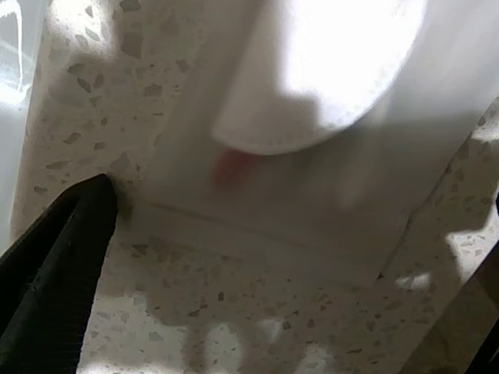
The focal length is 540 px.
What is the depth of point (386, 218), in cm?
14.5
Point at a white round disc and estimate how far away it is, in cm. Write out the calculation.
Pixel: (329, 41)
Edges: (260, 8), (402, 67)
Size in the image = √((402 - 260)² + (67 - 8)²) = 154 px
True size ≈ 3.3 cm
Distance from the camera = focal length · true size / size in the image = 540 · 3.3 / 154 = 11.6 cm
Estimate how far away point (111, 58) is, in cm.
11.0
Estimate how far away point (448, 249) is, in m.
0.155
